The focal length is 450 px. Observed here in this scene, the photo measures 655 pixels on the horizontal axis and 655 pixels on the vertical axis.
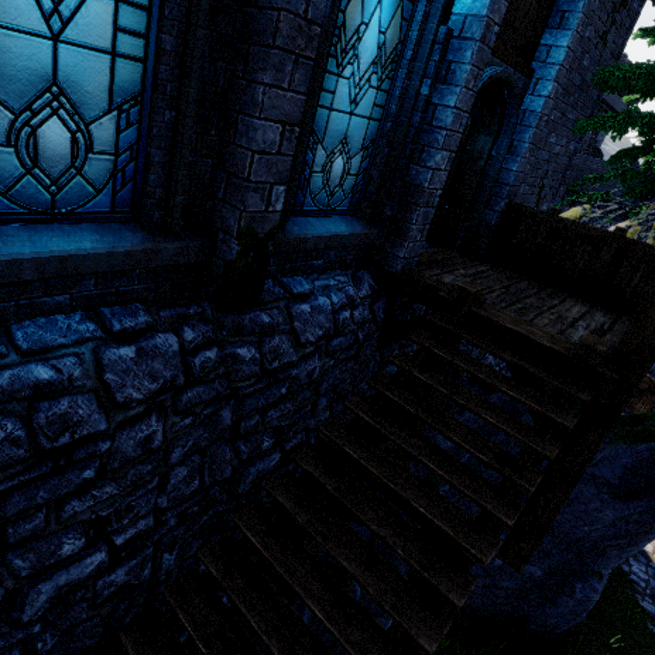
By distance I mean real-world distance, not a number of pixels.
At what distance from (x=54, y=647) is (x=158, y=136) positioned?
4.12m

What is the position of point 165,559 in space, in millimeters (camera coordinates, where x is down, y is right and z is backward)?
(2200, -1563, -4390)

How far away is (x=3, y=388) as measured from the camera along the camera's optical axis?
9.07ft

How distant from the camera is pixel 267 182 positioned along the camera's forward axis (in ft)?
11.9

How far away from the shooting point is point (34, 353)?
298 centimetres

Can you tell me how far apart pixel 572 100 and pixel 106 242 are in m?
10.3

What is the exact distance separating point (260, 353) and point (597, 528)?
25.1 feet

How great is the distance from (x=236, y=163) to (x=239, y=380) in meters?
1.99

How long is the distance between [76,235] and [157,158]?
81 centimetres

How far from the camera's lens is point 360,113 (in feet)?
15.9

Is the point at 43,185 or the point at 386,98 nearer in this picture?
the point at 43,185

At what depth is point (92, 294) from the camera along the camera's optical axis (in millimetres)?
3371

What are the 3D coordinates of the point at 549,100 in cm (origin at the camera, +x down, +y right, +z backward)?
(-377, 365, -749)

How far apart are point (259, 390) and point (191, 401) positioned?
83 centimetres

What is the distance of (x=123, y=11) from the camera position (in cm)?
265

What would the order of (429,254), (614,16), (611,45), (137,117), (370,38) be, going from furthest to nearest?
(611,45), (614,16), (429,254), (370,38), (137,117)

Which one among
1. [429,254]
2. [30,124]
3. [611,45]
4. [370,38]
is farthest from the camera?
[611,45]

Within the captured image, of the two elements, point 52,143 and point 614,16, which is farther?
point 614,16

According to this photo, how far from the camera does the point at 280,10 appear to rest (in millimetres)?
2973

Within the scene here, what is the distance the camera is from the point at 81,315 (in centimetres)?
334

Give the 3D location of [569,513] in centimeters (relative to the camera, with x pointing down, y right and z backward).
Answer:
(322, 420, -855)

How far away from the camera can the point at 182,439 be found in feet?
13.1

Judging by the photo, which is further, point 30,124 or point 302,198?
point 302,198
